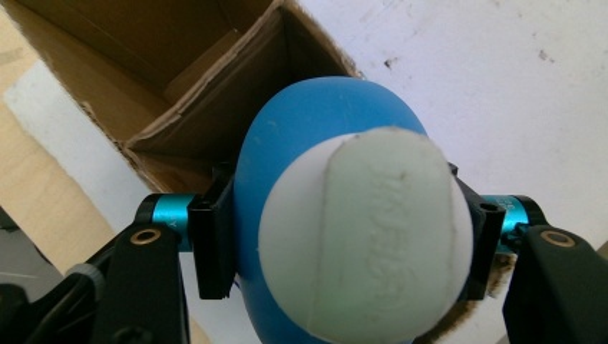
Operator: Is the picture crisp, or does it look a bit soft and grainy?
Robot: It looks a bit soft and grainy, especially on the pale surface nearest the camera.
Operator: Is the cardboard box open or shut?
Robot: The cardboard box is open, and you can see down inside it.
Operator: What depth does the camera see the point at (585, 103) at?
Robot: 286 mm
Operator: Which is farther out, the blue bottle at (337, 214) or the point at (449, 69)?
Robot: The point at (449, 69)
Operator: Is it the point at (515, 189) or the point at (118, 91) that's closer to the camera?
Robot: The point at (118, 91)
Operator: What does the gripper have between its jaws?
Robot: a blue bottle with a pale cap
